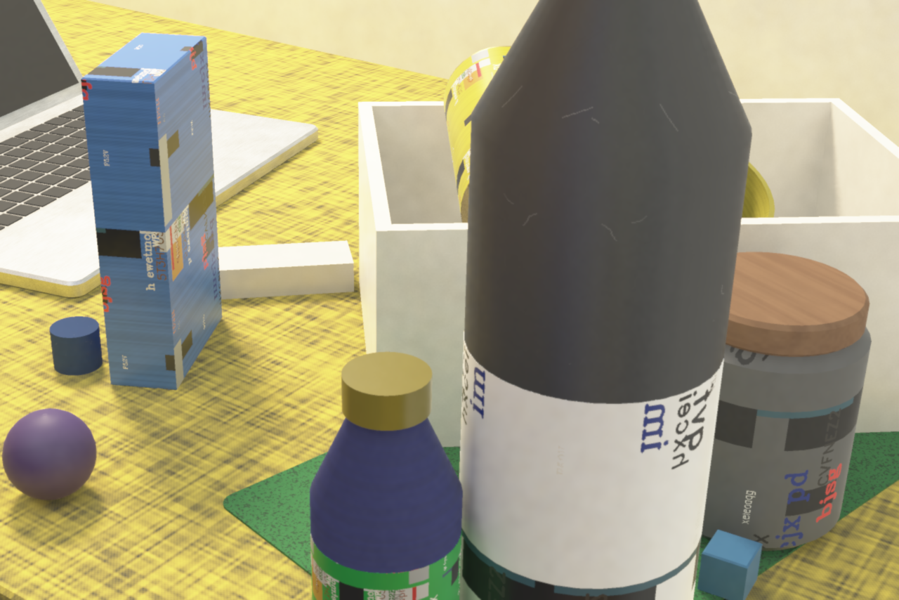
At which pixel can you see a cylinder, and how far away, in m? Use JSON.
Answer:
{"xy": [76, 346], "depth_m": 0.734}

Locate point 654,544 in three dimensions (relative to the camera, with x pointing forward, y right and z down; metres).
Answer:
(0.445, 0.068, 0.081)

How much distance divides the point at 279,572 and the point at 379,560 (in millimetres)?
159

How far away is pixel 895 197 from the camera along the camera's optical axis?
29.16 inches

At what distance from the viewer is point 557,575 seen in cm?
44.6

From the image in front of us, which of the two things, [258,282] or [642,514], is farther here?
[258,282]

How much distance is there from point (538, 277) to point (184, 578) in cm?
26.2

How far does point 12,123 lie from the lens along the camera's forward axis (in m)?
1.089

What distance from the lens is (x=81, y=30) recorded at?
1.408 m

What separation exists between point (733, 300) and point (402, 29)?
775 millimetres

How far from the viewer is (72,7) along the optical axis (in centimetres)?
149.8

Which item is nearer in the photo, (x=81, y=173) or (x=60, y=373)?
(x=60, y=373)

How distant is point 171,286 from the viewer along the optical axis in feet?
2.315

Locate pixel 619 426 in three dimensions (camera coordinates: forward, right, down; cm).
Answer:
(41.9, 5.3, 4.0)

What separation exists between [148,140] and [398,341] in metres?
0.161

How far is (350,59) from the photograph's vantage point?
4.373 feet

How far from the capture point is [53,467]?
0.610 m

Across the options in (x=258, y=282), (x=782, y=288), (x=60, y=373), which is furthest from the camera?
(x=258, y=282)

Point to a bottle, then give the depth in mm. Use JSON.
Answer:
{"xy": [385, 491], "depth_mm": 436}
